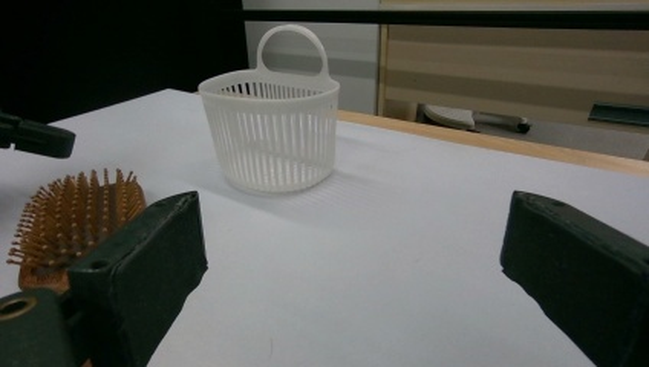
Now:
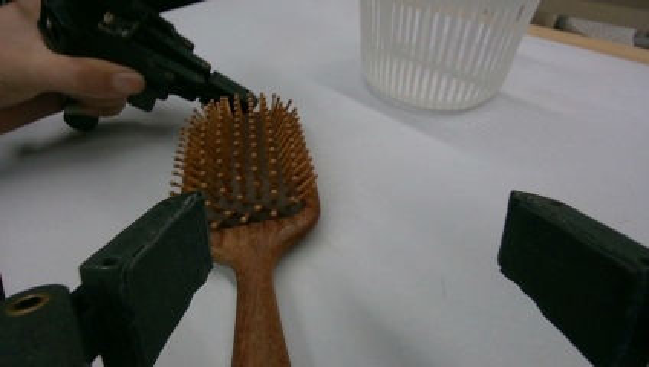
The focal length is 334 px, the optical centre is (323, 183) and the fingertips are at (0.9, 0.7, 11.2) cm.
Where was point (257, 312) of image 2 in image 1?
out of view
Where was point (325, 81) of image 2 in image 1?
[189, 178]
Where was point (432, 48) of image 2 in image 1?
[277, 140]
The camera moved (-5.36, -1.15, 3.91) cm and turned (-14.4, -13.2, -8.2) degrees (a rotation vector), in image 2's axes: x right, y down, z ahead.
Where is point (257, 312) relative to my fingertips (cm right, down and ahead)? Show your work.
In image 1: out of view, so can't triangulate
Depth ≈ 14.6 cm
Right of the camera = (x - centre x) * depth / focal length = (257 - 323) * 14.6 / 334 = -2.9 cm
Down from the camera = (y - centre y) * depth / focal length = (312 - 183) * 14.6 / 334 = 5.6 cm
Offset = (right, down, depth) - fingertips = (-2.9, 5.6, 14.6) - (0.9, 0.7, 11.2) = (-3.8, 4.9, 3.4) cm
Between the fingers? no
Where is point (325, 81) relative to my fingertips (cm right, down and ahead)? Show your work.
In image 1: (189, 178)
Lens distortion: small
With the camera's turn undone = (189, 178) rotated by (14.4, 13.2, 8.2) degrees = (277, 81)
Shift in x = 277 - 325 = -48 px
Pixels from centre = 277 - 323 = -46 px
Depth = (focal length * move right - pixels from centre * move ahead) / shift = (334 * (-5.36) - (-46) * 3.91) / (-48) = (-1790.24 - (-179.86)) / (-48) = -1610.38 / (-48) = 33.5 cm
Right of the camera = (x - centre x) * depth / focal length = (325 - 323) * 33.5 / 334 = 0.2 cm
Down from the camera = (y - centre y) * depth / focal length = (81 - 183) * 33.5 / 334 = -10.2 cm
Offset = (right, down, depth) - fingertips = (0.2, -10.2, 33.5) - (0.9, 0.7, 11.2) = (-0.7, -10.9, 22.3) cm
Between the fingers? no
